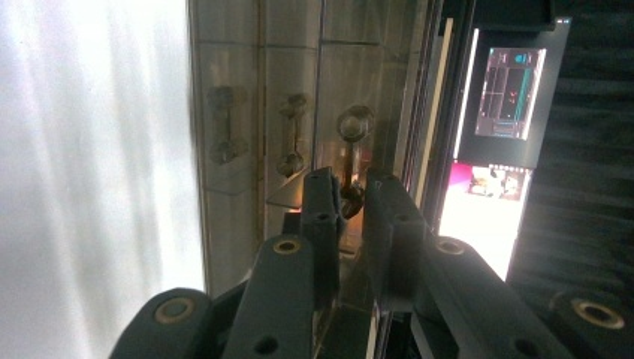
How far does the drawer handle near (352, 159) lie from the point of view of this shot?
11.7 centimeters

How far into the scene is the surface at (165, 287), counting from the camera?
16.0 centimeters

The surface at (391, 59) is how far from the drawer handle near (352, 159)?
3.6 centimeters

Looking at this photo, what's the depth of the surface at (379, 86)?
10.6 centimeters

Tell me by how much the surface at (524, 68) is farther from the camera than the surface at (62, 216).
138.4 centimeters

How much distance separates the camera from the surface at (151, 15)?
12.7 centimeters

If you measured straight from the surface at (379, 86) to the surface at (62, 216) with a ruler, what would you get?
11.3 centimeters

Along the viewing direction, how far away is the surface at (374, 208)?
8.9 centimeters

